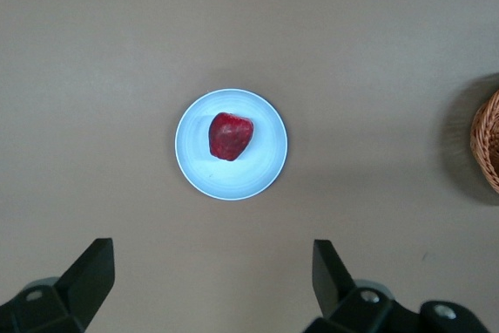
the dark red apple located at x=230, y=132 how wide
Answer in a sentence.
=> The span of the dark red apple located at x=230, y=132 from edge to edge is 6.8 centimeters.
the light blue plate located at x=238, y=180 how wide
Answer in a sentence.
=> The span of the light blue plate located at x=238, y=180 from edge to edge is 19.9 centimeters.
